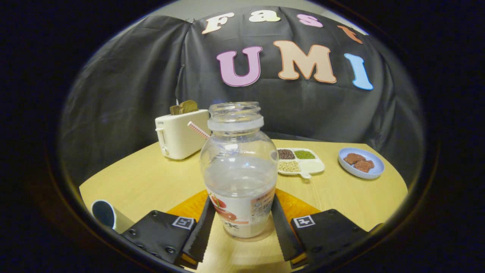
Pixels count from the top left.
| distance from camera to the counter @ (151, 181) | 25.8 centimetres |
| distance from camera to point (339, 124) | 52.0 centimetres |
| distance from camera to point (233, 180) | 8.1 centimetres |
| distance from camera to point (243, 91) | 67.9 centimetres |
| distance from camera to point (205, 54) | 67.1 centimetres |
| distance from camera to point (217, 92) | 74.9 centimetres |
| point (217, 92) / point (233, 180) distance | 80.0 centimetres |
